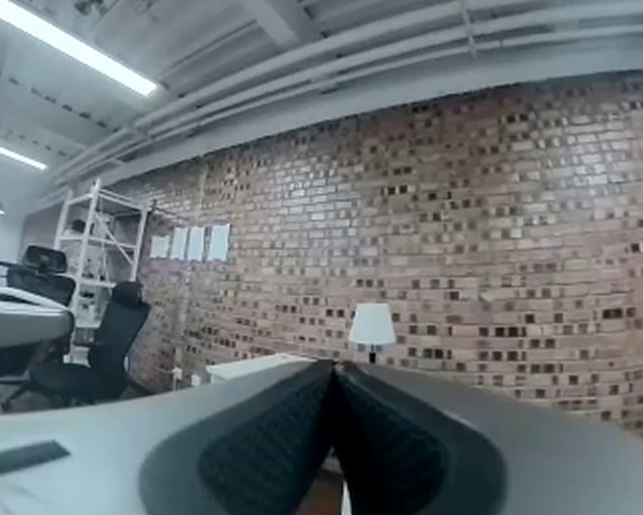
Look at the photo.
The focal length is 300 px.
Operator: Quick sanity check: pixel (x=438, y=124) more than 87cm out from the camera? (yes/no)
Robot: yes
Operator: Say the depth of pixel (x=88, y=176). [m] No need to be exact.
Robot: 4.02m
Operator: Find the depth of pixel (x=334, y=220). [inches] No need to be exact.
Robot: 72in
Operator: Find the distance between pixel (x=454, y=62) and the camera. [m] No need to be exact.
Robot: 1.51m
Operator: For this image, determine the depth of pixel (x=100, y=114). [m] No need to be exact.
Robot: 2.90m
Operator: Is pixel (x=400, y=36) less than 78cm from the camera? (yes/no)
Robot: no
